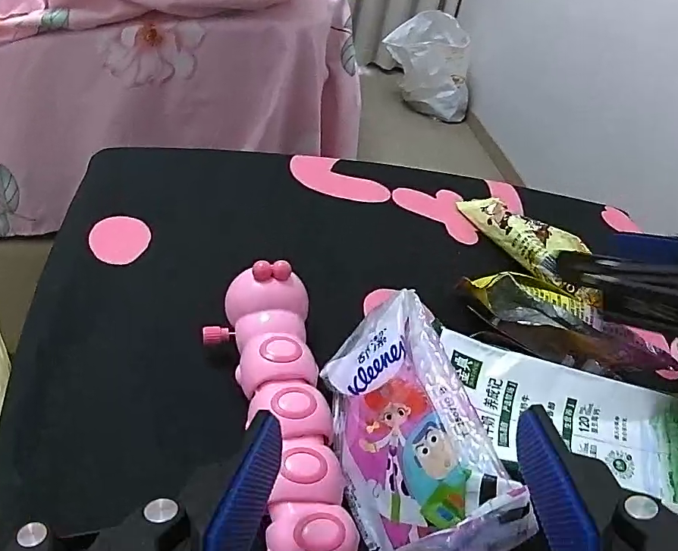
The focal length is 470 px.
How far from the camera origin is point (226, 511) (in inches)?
3.09

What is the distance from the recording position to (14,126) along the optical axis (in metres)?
0.425

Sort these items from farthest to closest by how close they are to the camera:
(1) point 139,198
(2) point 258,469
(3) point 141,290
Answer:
(1) point 139,198 > (3) point 141,290 > (2) point 258,469

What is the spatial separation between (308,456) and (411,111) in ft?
5.996

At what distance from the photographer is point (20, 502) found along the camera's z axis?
13.1 cm

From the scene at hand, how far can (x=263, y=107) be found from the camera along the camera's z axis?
0.460 metres

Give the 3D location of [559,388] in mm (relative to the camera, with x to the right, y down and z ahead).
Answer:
(91, 46, 175)

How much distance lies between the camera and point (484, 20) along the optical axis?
1.668m

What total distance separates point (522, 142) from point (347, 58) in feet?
3.441

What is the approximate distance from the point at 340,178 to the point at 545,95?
1206mm

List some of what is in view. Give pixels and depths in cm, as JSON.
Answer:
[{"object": "black table", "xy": [174, 292], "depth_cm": 23.0}]

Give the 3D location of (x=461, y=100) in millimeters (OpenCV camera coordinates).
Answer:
(473, -708, 1734)

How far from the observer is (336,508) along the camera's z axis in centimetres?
14.1

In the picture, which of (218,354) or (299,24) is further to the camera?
(299,24)

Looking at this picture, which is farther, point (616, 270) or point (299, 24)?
point (299, 24)

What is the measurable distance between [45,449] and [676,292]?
0.257 metres

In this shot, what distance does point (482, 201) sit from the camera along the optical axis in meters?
0.357

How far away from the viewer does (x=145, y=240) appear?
25.4 cm
